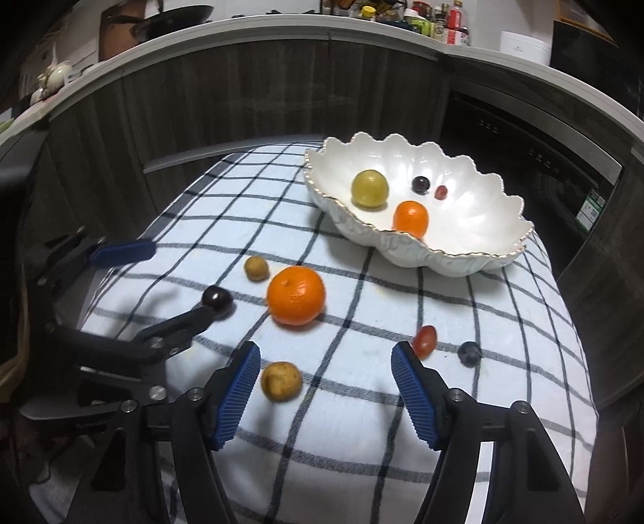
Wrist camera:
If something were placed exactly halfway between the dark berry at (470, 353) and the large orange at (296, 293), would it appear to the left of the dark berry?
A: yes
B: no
A
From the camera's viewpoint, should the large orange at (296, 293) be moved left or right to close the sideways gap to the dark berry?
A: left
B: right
B
